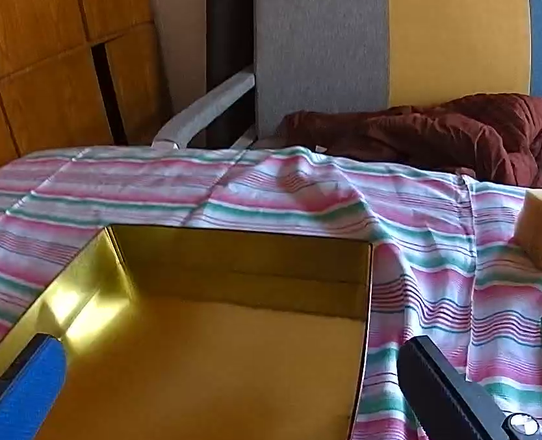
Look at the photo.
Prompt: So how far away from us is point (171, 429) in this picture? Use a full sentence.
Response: Along the camera's viewing axis, point (171, 429) is 0.256 m out.

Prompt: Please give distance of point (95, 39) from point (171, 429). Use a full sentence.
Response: Point (95, 39) and point (171, 429) are 1.198 m apart.

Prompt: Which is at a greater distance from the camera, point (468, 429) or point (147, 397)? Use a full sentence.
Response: Checking point (468, 429) against point (147, 397), the farther from the camera turns out to be point (147, 397).

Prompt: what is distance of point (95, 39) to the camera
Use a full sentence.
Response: From the viewpoint of this photo, point (95, 39) is 1.084 m away.

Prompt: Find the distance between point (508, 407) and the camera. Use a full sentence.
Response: Point (508, 407) has a depth from the camera of 0.234 m.

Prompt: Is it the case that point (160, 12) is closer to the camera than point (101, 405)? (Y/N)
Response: N

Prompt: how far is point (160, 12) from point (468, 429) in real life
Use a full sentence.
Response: The segment joining point (468, 429) and point (160, 12) has a length of 1.584 m.

